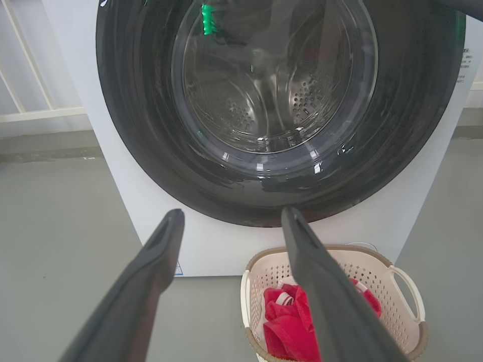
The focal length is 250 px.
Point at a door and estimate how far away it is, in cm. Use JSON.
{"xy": [137, 125], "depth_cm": 38.4}
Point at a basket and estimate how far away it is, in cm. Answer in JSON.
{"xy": [389, 296], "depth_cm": 47.8}
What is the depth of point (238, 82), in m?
0.401
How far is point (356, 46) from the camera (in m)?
0.336
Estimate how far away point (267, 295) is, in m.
0.563
